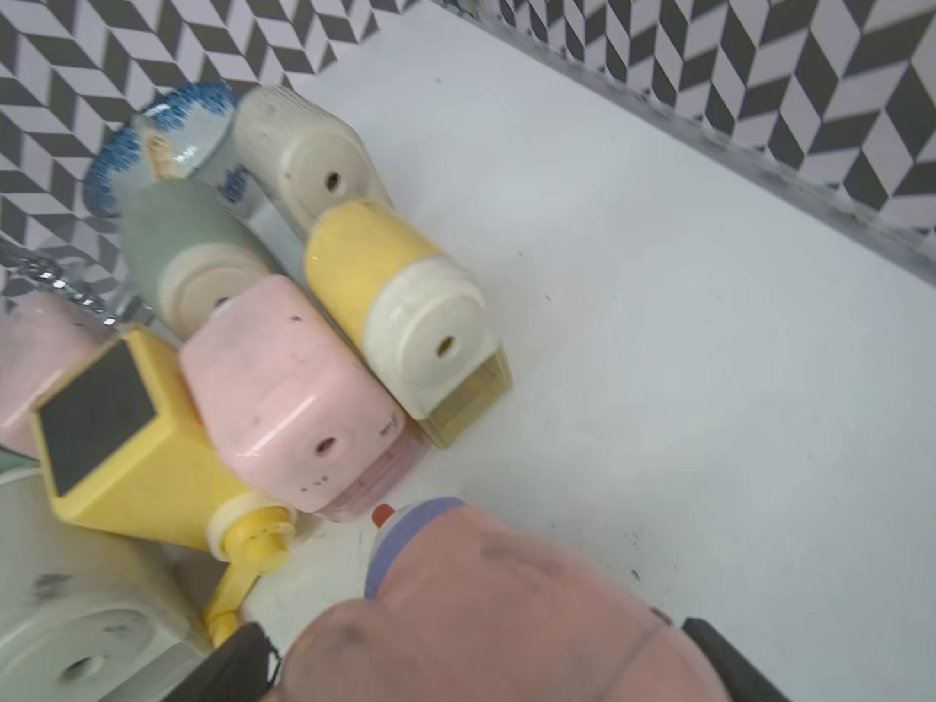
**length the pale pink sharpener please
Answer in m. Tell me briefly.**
It measures roughly 0.097 meters.

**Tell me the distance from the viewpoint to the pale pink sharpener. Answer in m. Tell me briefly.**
It's roughly 0.135 meters from the lens.

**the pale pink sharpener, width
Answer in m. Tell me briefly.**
The pale pink sharpener: about 0.052 meters.

